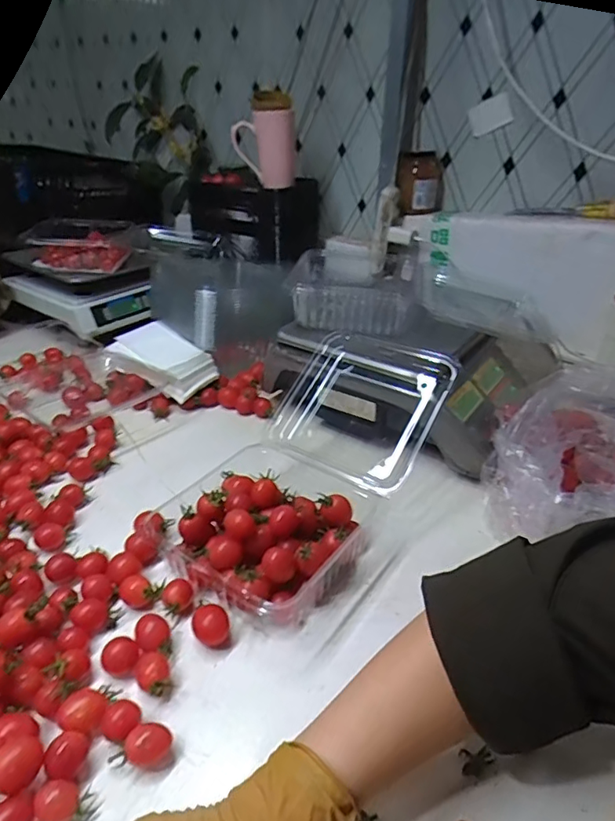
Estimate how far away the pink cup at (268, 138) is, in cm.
95.0
